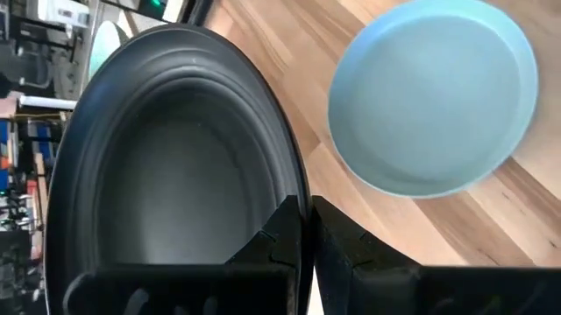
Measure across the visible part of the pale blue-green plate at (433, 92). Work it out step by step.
True size ≈ 18.5 cm
Edges: (330, 98), (536, 98)
Size in the image = 536 - 330 = 206 px
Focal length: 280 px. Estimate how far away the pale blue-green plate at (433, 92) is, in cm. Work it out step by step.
Distance = focal length × true size / size in the image = 280 × 18.5 / 206 = 25.1 cm
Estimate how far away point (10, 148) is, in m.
3.02
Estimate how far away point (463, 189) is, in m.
0.26
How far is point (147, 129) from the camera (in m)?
0.17
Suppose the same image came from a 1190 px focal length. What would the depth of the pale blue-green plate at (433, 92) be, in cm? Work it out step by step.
Distance = focal length × true size / size in the image = 1190 × 18.5 / 206 = 106.9 cm
